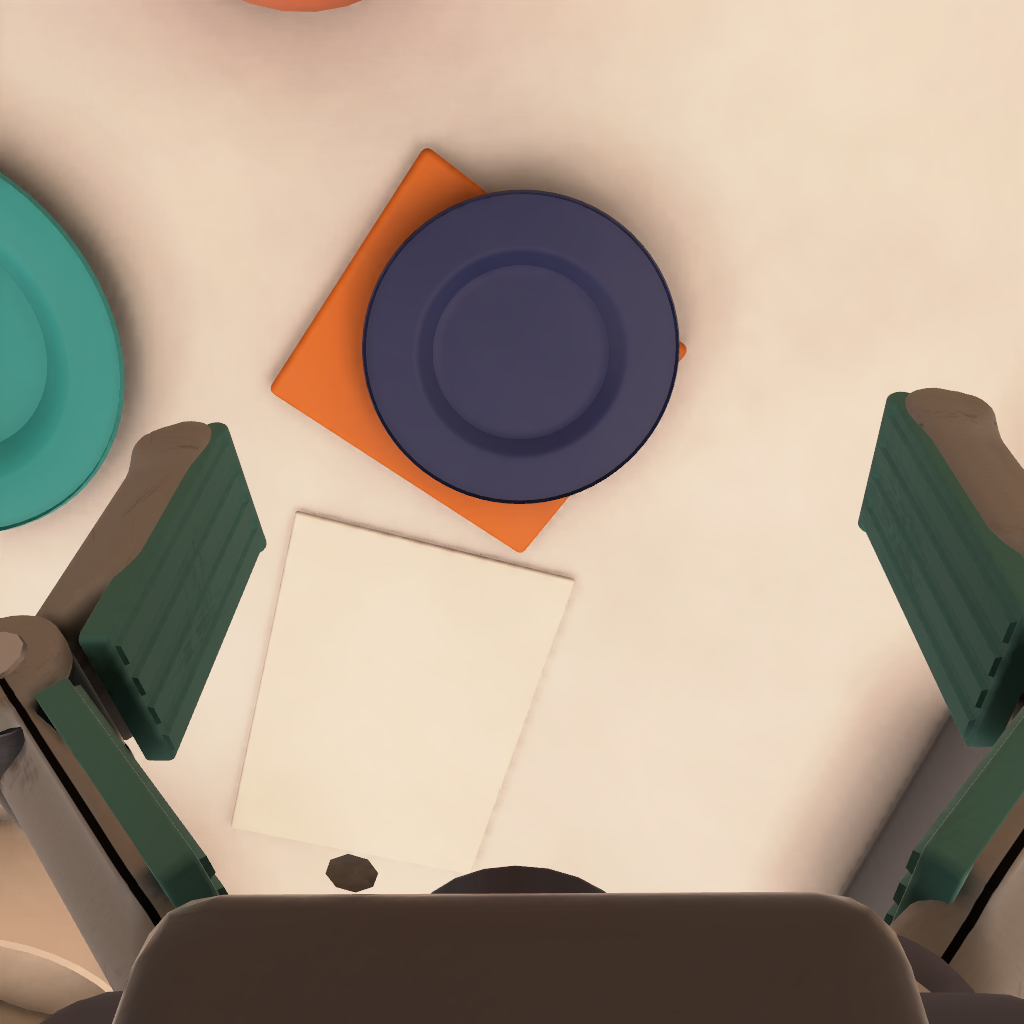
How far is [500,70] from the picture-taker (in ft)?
0.721

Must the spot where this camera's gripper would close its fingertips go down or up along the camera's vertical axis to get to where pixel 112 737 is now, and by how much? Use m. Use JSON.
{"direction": "down", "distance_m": 0.030}

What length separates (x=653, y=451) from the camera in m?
0.262

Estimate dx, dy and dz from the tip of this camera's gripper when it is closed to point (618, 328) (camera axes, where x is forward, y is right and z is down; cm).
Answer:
(9.9, 2.2, -4.3)

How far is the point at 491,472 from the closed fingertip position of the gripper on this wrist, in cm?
11.4

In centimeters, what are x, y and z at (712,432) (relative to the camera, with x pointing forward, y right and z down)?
(26.0, 6.0, -2.4)

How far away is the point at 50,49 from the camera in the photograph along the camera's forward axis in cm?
21.5

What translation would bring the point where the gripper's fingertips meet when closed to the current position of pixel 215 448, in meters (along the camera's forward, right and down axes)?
(-0.009, -0.050, -0.003)

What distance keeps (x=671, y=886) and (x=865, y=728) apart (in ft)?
0.317

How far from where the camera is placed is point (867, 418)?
0.260m

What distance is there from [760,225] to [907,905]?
198mm

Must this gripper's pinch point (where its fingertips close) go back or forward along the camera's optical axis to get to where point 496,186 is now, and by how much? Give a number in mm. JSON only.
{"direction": "forward", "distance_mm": 95}

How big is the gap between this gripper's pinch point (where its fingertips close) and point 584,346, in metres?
0.110

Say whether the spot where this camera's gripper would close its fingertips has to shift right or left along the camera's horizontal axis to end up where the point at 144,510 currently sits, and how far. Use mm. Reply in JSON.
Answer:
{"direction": "left", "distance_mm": 54}

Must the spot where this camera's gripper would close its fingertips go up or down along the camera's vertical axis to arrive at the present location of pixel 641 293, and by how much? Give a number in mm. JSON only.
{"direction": "up", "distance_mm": 51}

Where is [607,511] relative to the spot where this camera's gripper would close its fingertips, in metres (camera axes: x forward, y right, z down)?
(0.134, 0.023, 0.007)

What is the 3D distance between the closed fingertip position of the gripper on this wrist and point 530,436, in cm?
11.4

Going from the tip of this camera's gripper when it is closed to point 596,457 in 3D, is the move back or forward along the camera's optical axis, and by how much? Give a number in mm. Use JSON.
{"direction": "forward", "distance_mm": 113}

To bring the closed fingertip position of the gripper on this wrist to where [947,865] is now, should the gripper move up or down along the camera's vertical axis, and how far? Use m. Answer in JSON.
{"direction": "down", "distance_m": 0.036}

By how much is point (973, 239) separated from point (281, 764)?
0.890 feet
